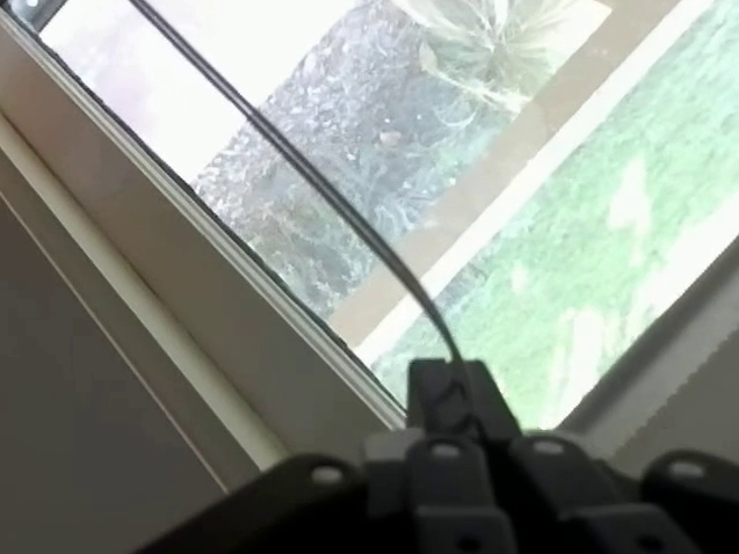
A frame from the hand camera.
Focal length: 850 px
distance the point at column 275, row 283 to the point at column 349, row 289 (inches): 1.4
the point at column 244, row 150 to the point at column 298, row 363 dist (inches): 6.3
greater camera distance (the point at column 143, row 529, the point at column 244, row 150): point at column 244, row 150
